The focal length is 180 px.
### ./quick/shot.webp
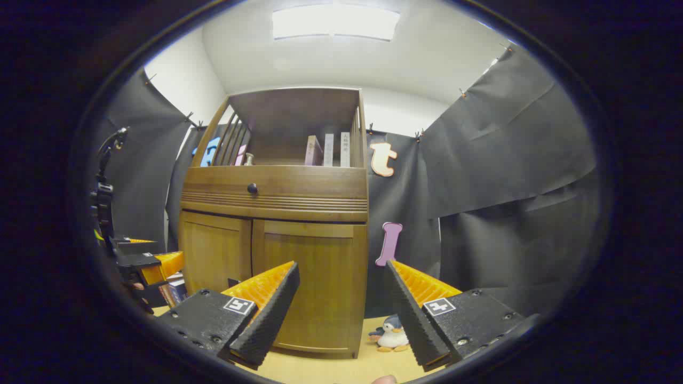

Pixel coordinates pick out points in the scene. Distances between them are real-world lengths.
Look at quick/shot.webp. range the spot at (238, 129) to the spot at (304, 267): 81.2 cm.
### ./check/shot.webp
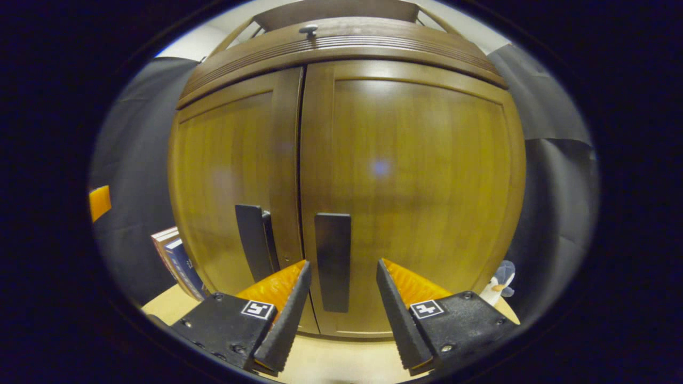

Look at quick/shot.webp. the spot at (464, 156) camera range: 67.7 cm.
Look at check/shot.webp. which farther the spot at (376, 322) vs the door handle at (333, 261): The spot at (376, 322).
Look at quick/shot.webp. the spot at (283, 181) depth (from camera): 39.3 cm.
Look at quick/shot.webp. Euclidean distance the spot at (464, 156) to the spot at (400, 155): 47.6 cm.
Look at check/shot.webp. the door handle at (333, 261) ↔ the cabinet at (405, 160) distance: 13.1 cm.
